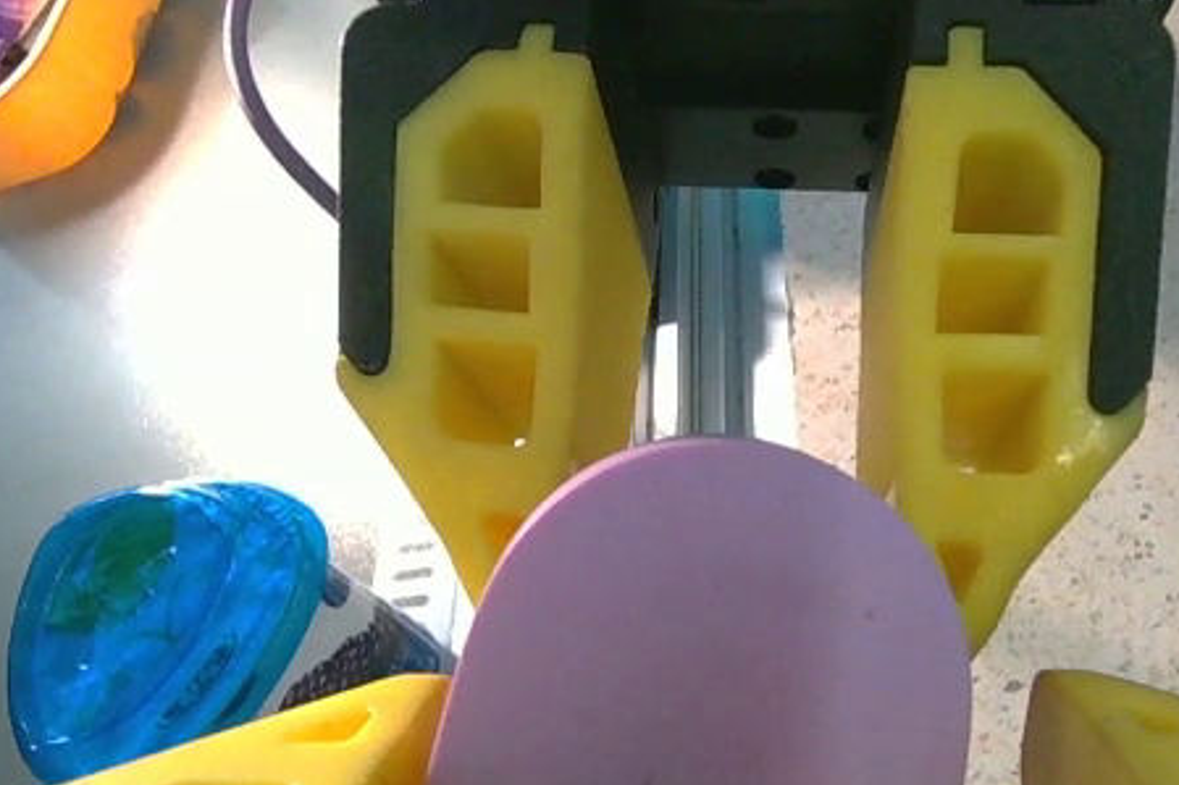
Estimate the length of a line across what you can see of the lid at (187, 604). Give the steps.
True span ~ 10.0 cm
Edge pixels: (8, 665), (326, 558)
Span in pixels = sqrt((326 - 8)**2 + (665 - 558)**2) = 336 px
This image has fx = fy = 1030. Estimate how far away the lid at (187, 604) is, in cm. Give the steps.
Distance = focal length * true span / span in pixels = 1030 * 10.0 / 336 = 30.7 cm
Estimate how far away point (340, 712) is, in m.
0.082
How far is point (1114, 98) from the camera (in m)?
0.104
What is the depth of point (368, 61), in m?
0.110
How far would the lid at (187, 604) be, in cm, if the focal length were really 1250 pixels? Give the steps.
Distance = focal length * true span / span in pixels = 1250 * 10.0 / 336 = 37.2 cm
